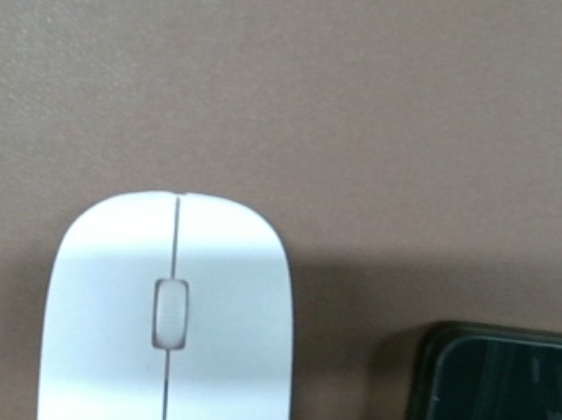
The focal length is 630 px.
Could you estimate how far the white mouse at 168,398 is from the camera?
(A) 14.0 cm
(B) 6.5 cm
A
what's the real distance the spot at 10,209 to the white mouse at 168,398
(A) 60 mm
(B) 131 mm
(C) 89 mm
A
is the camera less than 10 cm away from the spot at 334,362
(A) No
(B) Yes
A
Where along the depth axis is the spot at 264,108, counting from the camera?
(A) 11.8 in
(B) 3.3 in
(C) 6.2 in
C
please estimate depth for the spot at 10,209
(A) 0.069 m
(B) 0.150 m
B
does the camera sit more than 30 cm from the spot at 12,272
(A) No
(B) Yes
A
